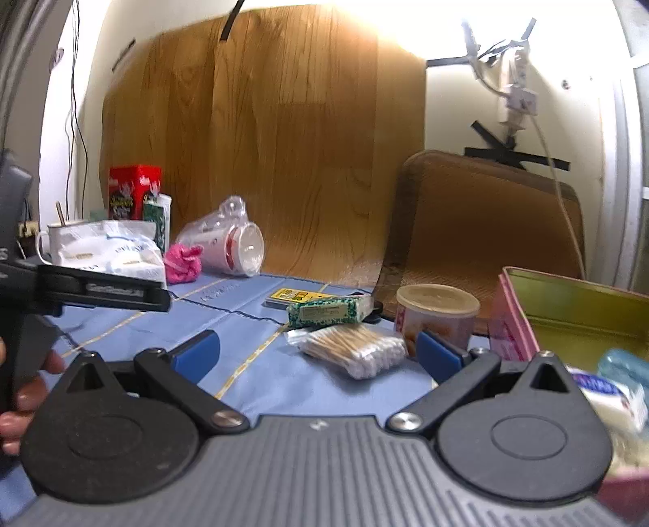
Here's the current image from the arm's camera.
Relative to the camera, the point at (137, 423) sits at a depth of 5 cm.
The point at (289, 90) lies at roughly 51 cm from the camera.
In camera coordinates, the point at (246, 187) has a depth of 58 cm.
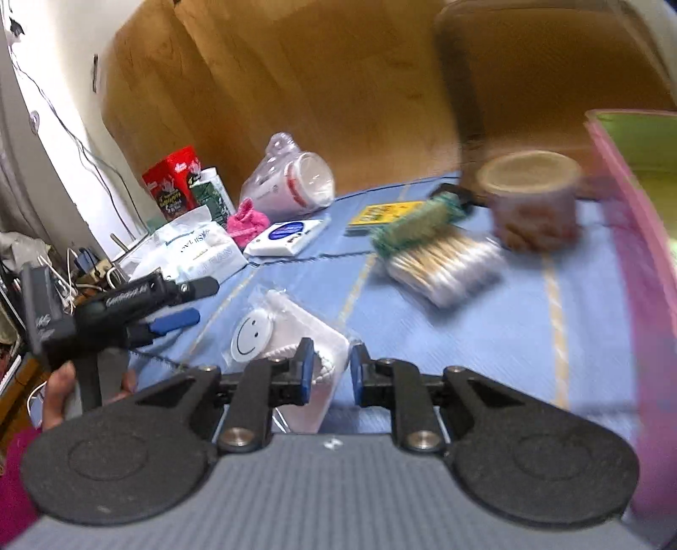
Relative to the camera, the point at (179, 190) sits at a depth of 52 cm.
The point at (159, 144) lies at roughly 64 cm from the camera.
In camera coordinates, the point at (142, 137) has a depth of 64 cm.
